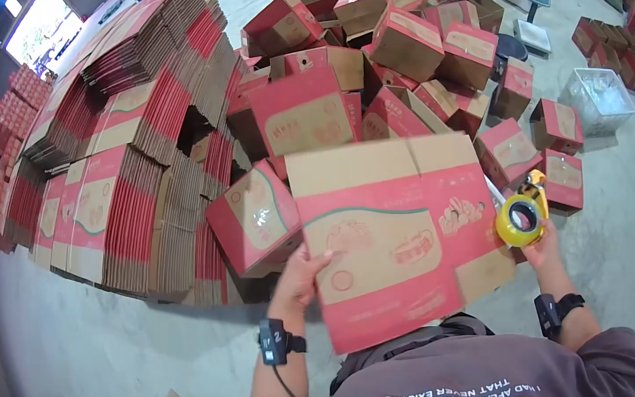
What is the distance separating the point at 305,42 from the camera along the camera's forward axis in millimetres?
1117

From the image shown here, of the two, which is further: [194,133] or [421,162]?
[194,133]

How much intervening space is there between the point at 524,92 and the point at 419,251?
1345 millimetres

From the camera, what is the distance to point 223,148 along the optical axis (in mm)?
1062

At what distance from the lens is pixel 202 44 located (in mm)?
856

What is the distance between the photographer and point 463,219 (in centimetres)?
50.2

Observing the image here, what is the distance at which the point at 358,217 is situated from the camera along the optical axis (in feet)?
1.56

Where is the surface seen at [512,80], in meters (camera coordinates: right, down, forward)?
(1.084, -0.648, 1.118)

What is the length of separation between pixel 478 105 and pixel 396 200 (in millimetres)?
980

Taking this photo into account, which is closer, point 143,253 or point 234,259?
point 143,253

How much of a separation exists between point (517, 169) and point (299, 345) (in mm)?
1252

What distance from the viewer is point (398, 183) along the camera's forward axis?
0.51 metres

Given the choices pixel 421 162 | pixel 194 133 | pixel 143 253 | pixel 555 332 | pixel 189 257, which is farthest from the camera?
pixel 194 133

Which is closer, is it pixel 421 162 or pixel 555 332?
pixel 555 332

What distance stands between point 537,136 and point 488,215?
1243mm

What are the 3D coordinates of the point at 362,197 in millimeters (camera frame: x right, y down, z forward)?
(81, -1, 490)

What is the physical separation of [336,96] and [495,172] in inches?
36.18

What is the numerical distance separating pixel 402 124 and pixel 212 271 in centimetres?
84.0

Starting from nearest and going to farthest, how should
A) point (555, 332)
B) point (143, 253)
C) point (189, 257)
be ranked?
point (555, 332) < point (143, 253) < point (189, 257)

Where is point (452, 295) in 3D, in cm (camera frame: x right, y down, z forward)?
(24.7, 18.8, 44.1)

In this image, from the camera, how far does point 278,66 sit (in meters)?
0.98

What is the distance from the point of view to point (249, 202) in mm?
843

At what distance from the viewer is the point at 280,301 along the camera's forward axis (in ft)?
1.34
